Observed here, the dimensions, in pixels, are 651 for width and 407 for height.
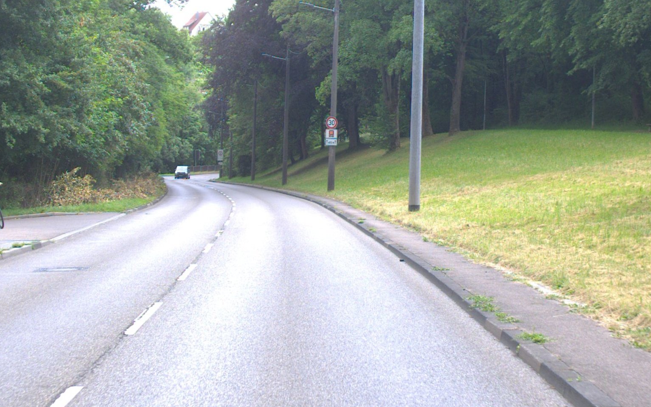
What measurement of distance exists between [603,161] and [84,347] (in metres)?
36.1

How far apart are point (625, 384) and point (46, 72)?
37.1 meters

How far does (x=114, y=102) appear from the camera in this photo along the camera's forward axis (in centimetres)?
5044

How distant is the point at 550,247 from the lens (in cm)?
2155

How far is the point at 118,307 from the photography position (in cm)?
1575

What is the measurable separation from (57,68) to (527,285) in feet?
106

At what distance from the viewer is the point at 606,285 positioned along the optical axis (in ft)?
51.6

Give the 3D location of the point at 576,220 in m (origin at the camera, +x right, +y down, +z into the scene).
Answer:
(4.84, 0.33, 28.03)

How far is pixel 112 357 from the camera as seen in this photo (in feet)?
38.2

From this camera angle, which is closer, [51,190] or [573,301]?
[573,301]

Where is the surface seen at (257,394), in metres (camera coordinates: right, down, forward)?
(-0.46, 1.28, 9.80)

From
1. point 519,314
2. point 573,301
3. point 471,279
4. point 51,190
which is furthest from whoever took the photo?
point 51,190

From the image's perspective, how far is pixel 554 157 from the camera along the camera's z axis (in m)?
53.2

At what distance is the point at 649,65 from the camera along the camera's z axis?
7022cm

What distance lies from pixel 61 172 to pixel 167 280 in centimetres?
3682

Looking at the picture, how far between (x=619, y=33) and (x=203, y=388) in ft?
207

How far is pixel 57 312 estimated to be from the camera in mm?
15052

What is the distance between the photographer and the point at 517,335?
1248 cm

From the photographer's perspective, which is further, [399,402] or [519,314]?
[519,314]

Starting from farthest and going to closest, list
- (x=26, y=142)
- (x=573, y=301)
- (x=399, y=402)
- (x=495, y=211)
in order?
(x=26, y=142) > (x=495, y=211) > (x=573, y=301) > (x=399, y=402)

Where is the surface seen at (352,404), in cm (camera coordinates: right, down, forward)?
(17, 129, 942)

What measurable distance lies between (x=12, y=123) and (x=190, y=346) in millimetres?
33397

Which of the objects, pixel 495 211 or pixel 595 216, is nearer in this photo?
pixel 595 216
